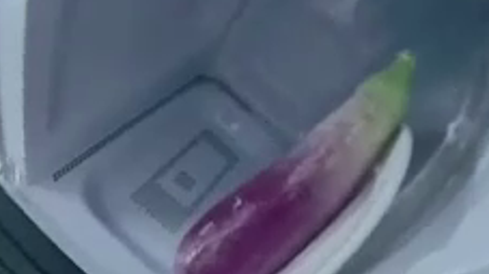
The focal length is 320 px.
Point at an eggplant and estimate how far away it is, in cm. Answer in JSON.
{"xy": [257, 227], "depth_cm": 14.6}
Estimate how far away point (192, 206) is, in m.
0.317
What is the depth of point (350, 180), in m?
0.145
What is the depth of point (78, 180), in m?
0.237
